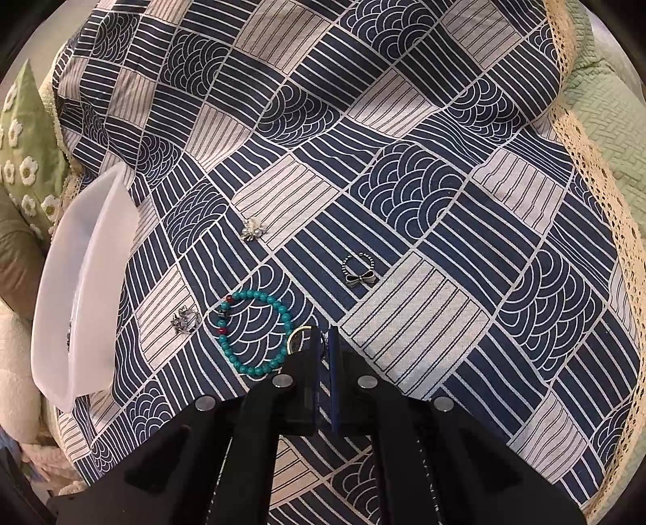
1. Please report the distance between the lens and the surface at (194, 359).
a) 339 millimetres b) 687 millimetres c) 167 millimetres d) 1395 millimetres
c
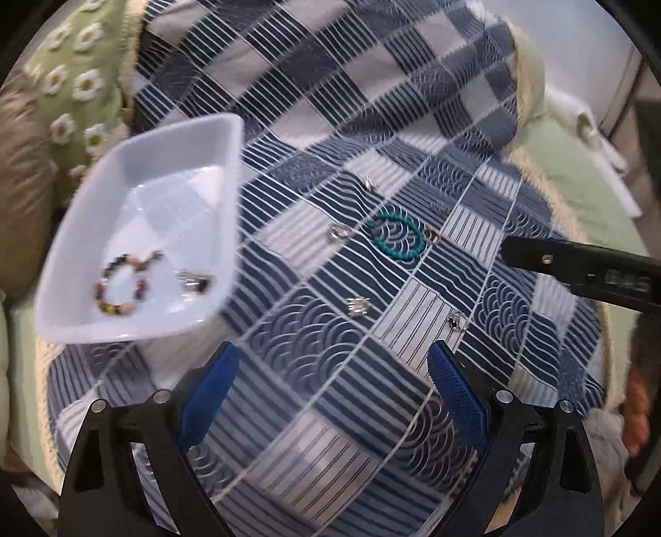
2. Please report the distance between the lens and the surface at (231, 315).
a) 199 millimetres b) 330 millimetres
a
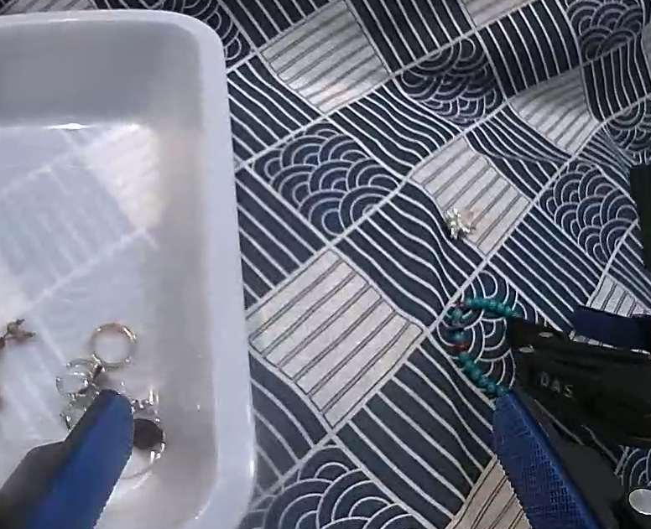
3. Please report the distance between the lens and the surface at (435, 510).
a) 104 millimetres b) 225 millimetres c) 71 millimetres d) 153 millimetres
b
